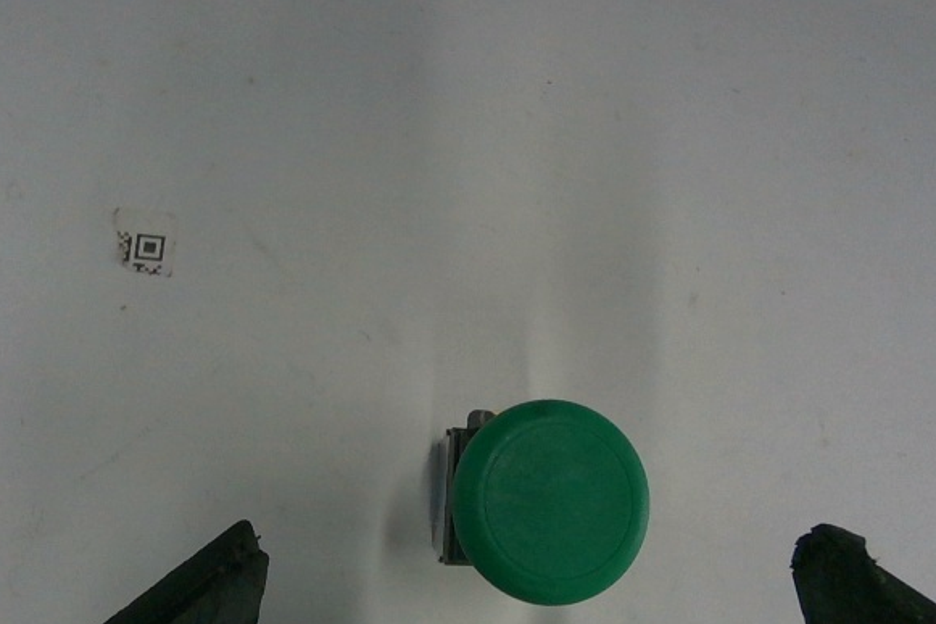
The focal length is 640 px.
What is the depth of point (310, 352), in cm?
18.8
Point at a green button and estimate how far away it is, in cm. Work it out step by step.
Location: (551, 503)
Endpoints: (540, 400), (540, 605)
Span in the image = 605 - 400 = 205 px
Physical span ≈ 3.6 cm
Depth = focal length × physical span / span in the image = 640 × 3.6 / 205 = 11.2 cm
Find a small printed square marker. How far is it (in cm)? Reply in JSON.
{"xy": [147, 247], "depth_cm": 18.7}
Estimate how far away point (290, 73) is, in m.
0.200
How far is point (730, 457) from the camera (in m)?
0.203
